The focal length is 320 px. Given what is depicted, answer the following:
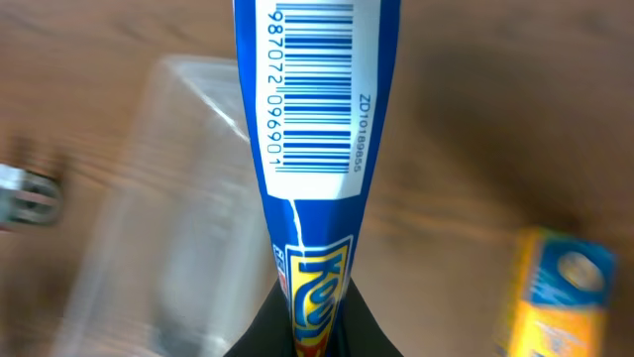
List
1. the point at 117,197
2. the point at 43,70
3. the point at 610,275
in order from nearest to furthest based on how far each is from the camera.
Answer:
the point at 610,275, the point at 117,197, the point at 43,70

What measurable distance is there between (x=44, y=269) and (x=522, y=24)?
659 mm

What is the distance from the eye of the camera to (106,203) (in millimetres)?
409

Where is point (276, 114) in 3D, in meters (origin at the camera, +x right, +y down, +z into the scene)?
(-0.007, -0.011, 0.058)

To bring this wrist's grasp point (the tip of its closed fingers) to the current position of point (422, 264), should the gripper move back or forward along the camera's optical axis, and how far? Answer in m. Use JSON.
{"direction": "forward", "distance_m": 0.239}

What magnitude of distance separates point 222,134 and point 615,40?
46.6cm

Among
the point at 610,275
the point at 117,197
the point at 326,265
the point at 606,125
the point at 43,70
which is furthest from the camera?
the point at 43,70

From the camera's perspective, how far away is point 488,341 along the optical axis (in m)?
0.31

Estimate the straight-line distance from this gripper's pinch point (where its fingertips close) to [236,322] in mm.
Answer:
295

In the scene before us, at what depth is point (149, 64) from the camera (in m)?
0.45

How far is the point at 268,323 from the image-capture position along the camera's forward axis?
0.210ft

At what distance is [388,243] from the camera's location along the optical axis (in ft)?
1.13

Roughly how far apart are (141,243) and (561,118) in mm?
502

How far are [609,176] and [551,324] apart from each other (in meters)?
0.17

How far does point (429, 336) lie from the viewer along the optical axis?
1.039 feet

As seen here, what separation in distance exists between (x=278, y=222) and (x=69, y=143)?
505 millimetres

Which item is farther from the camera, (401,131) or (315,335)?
(401,131)

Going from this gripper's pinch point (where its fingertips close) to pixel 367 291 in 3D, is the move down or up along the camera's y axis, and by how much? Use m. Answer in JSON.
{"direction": "down", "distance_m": 0.084}

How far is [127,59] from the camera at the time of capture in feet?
1.50

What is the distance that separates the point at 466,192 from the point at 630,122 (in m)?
0.18

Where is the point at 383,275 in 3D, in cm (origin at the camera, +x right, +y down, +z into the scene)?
(7.3, 10.3, 33.7)

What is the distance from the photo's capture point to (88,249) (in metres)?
0.40

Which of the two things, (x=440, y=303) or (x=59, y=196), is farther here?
(x=59, y=196)

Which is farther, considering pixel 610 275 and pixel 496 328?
pixel 496 328

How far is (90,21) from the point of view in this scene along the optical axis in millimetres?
487

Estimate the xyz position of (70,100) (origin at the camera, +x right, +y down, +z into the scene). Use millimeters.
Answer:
(-350, -110, 458)

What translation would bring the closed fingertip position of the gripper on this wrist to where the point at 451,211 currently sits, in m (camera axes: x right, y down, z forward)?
(0.146, 0.002, 0.246)
